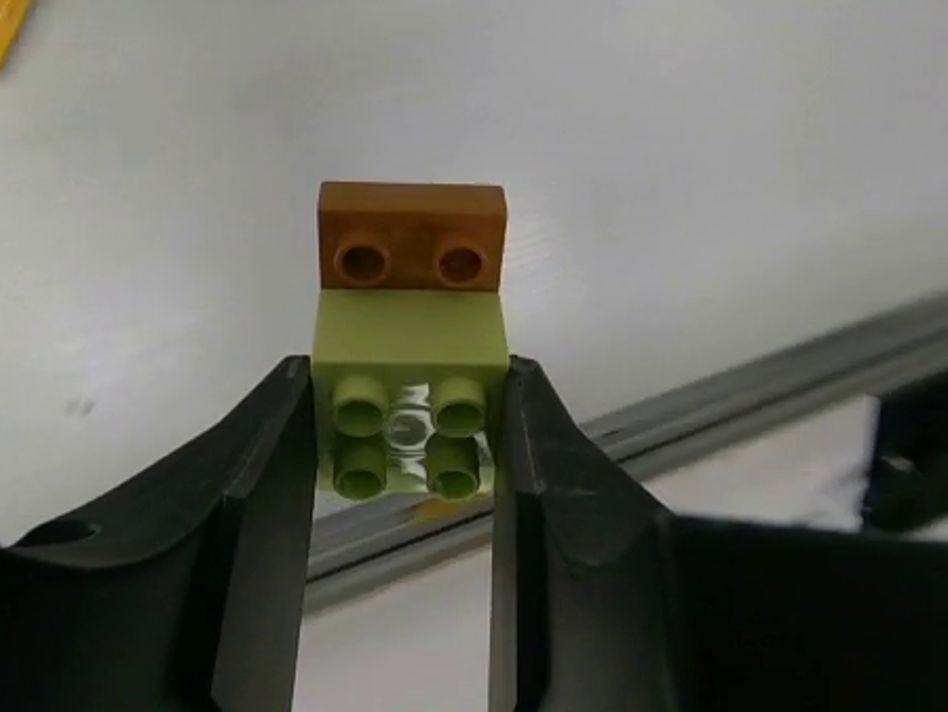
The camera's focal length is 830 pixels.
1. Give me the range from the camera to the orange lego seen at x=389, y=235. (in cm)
13.9
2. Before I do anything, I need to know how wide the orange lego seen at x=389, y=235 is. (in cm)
1.8
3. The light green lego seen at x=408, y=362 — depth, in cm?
13.0
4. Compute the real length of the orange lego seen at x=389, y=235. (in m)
0.031
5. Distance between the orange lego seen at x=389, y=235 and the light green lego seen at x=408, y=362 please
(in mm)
22
